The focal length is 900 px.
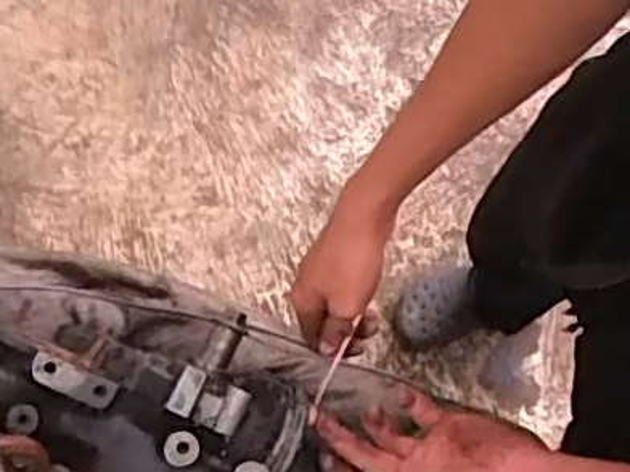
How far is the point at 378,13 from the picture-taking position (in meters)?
1.420

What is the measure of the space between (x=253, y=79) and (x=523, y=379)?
0.605m

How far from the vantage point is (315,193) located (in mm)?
1372

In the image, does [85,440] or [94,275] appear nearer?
[85,440]

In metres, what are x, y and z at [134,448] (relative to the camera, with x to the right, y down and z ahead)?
(-0.119, 0.140, 0.588)

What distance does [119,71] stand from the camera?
141.5 cm

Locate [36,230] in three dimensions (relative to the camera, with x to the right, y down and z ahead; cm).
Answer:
(-42.5, -0.9, 135.9)

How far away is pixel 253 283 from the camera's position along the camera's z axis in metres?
1.349

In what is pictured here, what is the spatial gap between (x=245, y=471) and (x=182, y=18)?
1000mm

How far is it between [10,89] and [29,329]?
73.4 cm

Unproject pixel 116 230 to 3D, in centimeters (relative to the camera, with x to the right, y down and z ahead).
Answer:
(-30.4, -0.9, 137.0)

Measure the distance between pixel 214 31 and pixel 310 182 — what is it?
0.955ft

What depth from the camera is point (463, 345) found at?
1.324 metres

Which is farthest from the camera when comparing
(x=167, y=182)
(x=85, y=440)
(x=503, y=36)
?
(x=167, y=182)

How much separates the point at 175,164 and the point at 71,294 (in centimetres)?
58.1

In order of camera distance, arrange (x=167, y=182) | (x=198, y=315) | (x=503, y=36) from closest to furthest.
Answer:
(x=503, y=36) → (x=198, y=315) → (x=167, y=182)

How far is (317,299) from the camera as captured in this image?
2.024ft

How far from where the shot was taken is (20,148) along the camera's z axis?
4.542ft

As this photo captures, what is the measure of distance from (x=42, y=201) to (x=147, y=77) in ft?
0.827

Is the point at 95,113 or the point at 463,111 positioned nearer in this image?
the point at 463,111

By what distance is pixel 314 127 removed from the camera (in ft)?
4.570

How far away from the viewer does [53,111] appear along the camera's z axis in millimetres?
1405

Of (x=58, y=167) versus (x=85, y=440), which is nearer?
(x=85, y=440)
